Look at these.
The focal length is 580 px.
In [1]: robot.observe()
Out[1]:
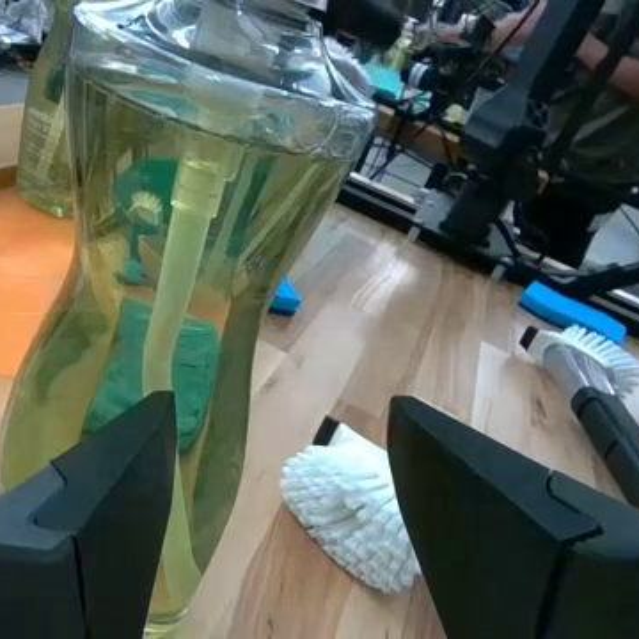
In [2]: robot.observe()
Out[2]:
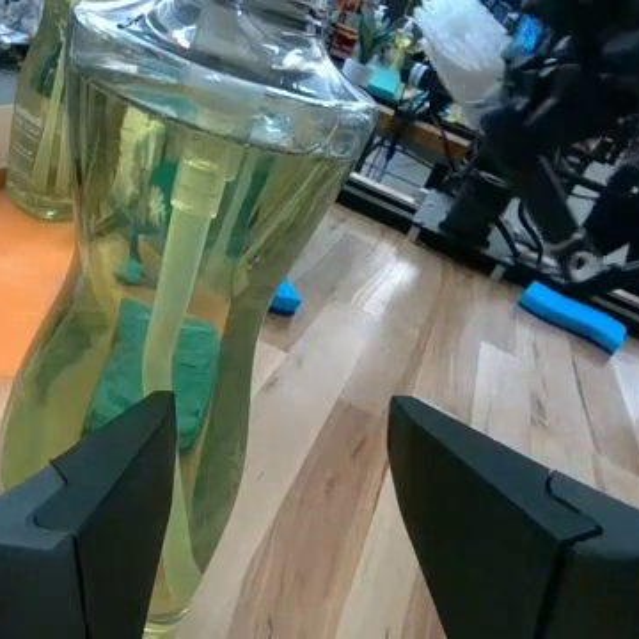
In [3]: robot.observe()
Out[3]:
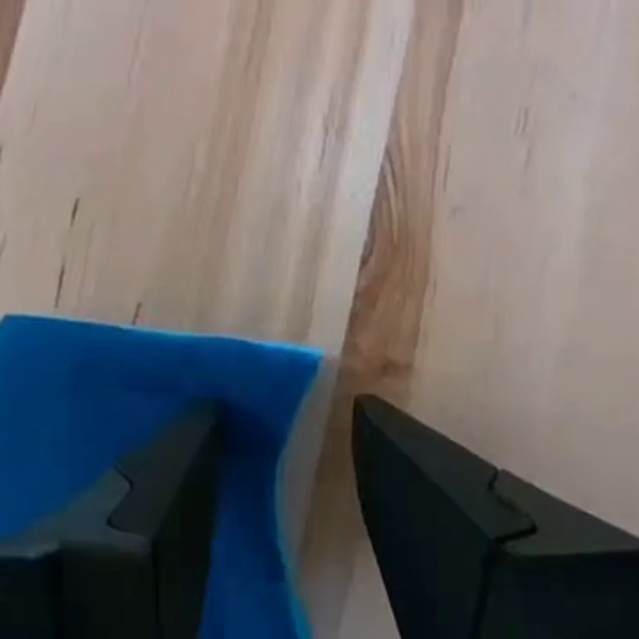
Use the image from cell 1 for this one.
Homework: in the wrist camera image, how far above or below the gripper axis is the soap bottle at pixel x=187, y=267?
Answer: up: 2.7 centimetres
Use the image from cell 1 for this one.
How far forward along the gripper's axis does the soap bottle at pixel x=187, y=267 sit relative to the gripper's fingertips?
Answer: 1.4 centimetres
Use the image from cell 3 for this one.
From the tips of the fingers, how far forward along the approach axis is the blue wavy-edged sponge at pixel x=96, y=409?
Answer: 0.8 centimetres
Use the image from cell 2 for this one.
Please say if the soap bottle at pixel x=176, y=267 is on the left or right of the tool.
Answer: left
